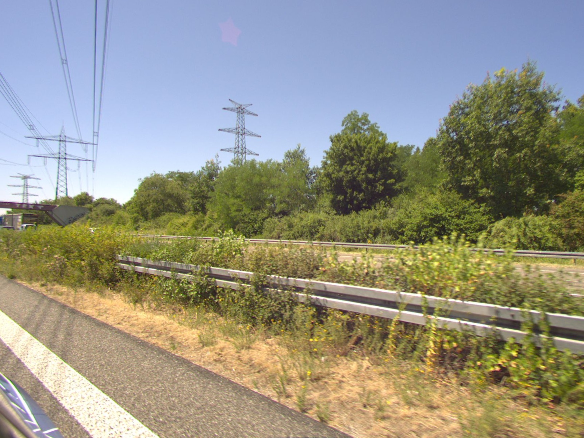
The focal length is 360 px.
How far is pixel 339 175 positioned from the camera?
32239mm

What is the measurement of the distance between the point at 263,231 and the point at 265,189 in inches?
224

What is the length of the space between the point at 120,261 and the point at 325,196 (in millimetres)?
33175

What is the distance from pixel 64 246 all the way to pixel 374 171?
26.6 m

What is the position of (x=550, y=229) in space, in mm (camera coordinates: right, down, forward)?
(15330, 578, 20870)

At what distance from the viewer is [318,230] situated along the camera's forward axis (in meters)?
32.2

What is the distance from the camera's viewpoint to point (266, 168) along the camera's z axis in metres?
41.0

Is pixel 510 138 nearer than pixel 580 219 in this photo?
No

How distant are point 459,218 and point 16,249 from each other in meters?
24.3

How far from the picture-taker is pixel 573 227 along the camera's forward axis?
21.1 m

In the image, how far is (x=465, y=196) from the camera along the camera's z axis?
82.5 ft

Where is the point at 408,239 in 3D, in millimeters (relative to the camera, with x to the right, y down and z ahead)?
(8666, 1449, 26593)

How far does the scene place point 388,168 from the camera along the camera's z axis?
31.3 meters

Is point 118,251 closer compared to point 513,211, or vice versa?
point 118,251

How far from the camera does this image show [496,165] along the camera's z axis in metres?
25.8

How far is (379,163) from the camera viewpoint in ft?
105

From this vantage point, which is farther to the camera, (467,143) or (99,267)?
(467,143)

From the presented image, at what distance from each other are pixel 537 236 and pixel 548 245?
69 centimetres

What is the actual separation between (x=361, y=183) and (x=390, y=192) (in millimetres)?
2800

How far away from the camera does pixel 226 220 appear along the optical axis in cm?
4252

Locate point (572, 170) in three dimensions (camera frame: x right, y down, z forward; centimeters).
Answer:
(1914, -319, 2389)

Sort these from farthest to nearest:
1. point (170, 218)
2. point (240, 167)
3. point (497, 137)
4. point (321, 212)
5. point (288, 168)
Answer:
point (170, 218) > point (240, 167) > point (288, 168) > point (321, 212) > point (497, 137)

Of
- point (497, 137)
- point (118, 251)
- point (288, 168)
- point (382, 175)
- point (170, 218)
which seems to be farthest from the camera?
point (170, 218)
